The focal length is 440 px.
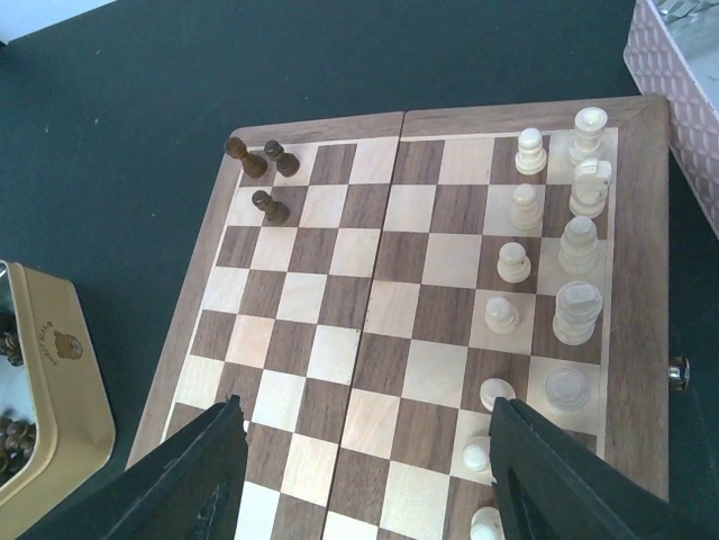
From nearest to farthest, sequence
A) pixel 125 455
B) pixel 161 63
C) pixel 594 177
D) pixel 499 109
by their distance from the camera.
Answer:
pixel 594 177 < pixel 499 109 < pixel 125 455 < pixel 161 63

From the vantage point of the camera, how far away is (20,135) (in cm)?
52.9

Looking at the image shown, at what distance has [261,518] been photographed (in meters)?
0.232

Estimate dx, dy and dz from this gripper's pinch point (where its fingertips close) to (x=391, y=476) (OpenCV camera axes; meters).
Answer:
(0.015, 0.067, 0.119)

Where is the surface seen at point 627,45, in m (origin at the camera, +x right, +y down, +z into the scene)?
(0.162, -0.134, 0.259)

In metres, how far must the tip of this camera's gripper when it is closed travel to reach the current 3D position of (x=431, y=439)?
0.132

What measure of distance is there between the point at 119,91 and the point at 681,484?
56.9cm

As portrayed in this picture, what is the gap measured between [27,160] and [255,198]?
1.305ft

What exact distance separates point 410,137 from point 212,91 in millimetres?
231

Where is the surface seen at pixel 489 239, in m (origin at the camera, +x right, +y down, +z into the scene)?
(0.072, -0.017, 0.235)

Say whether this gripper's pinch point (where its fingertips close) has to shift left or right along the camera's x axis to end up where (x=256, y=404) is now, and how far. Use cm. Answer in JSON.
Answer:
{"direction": "left", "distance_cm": 6.0}

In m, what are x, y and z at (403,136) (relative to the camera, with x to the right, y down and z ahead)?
(0.031, -0.085, 0.278)

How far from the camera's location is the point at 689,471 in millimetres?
191

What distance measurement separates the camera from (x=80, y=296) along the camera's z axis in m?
0.386

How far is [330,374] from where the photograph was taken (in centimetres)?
24.5

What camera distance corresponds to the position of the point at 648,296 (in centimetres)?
19.8

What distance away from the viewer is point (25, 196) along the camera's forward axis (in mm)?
477

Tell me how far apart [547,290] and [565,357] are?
0.033m

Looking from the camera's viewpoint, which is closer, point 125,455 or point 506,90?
point 506,90

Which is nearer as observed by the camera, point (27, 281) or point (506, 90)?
point (506, 90)

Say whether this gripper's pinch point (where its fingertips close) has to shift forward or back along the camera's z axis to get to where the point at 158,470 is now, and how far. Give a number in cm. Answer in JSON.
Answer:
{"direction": "back", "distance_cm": 3.3}

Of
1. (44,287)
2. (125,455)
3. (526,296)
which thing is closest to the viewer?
(526,296)

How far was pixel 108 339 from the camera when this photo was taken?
0.356 metres

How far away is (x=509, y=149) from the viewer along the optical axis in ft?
0.814

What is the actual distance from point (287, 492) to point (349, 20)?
0.359 metres

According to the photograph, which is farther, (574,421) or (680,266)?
(680,266)

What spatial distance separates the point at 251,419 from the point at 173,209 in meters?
0.207
